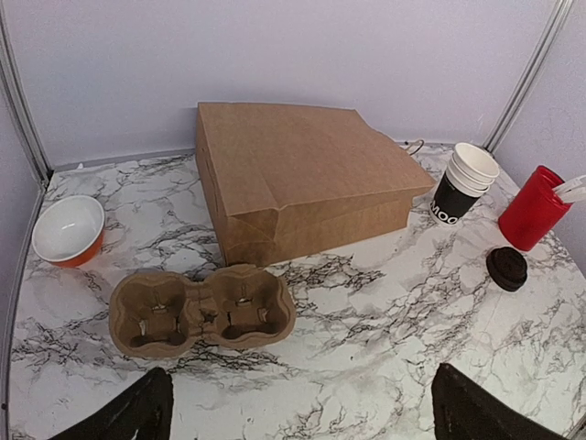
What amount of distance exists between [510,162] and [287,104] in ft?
2.35

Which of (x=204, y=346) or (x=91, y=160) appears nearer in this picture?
(x=204, y=346)

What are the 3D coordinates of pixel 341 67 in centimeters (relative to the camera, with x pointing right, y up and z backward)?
(8.1, 30.4, -53.8)

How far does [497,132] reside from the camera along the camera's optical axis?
0.80m

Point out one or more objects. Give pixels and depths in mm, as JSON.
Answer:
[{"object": "brown two-cup cardboard carrier", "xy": [201, 309], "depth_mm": 322}, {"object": "orange bowl", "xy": [69, 231], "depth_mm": 372}]

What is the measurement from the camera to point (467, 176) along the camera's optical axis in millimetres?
454

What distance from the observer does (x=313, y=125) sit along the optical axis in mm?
481

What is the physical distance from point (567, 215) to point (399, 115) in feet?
1.75

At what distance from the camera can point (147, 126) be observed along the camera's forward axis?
1.688 ft

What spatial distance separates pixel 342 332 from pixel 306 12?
0.50m

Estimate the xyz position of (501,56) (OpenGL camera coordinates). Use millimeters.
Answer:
(516, 431, -589)

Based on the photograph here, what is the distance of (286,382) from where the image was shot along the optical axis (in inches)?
12.82

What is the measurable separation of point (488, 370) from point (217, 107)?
58.2 cm

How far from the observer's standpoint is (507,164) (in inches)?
31.51

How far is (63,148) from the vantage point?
0.48m

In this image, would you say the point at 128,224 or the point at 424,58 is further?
the point at 424,58

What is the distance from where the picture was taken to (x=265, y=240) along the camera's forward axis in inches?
14.96
